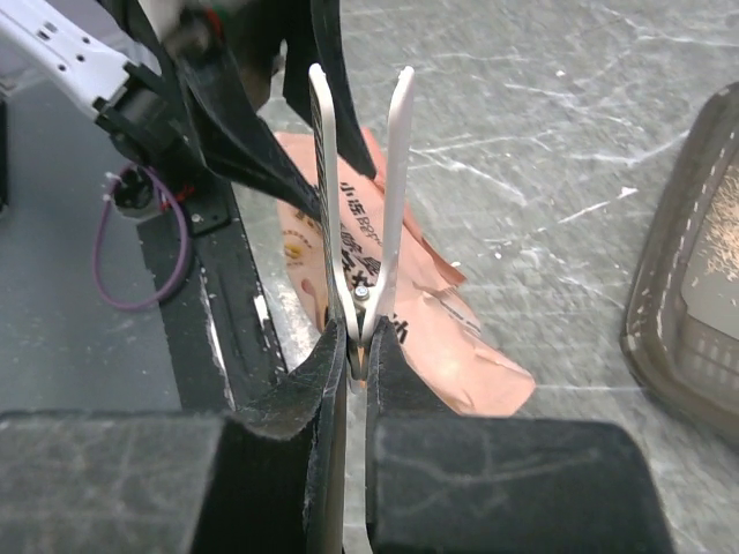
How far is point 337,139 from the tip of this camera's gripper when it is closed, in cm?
15.7

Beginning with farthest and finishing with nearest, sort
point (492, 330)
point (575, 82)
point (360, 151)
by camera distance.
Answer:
1. point (575, 82)
2. point (492, 330)
3. point (360, 151)

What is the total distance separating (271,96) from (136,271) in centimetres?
28.6

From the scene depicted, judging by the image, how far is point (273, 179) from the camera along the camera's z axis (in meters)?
0.26

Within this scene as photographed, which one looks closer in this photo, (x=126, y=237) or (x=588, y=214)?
(x=588, y=214)

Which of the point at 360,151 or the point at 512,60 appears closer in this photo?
the point at 360,151

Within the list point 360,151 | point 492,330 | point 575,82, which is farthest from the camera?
point 575,82

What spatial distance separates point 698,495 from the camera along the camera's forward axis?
1.298 ft

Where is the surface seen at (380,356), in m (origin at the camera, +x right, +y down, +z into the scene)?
(0.001, 0.020, 0.109)

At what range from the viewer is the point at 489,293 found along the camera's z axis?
0.48m

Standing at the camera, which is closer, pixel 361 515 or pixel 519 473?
pixel 519 473

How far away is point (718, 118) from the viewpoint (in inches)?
16.95

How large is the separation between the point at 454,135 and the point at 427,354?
33.6cm

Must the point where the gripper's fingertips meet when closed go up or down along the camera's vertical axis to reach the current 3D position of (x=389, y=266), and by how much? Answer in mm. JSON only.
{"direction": "up", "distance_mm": 21}

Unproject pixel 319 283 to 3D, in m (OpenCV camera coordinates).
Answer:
(-0.051, 0.008, 0.399)

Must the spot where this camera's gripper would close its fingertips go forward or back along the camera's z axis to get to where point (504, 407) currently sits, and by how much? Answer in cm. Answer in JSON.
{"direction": "forward", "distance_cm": 14.3}

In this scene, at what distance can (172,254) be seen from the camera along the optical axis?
539mm

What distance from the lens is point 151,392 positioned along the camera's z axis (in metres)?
0.49

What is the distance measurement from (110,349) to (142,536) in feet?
1.85

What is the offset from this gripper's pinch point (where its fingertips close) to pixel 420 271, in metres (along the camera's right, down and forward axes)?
(0.042, -0.021, 0.244)

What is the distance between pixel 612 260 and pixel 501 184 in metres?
0.14

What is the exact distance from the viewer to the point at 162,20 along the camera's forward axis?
17.9cm

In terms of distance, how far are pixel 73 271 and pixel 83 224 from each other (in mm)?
64

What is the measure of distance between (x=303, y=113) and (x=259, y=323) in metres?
0.28

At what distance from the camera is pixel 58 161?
0.61 m

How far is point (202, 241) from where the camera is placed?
543mm

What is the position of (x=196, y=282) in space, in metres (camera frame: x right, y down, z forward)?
(-0.209, 0.009, 0.525)
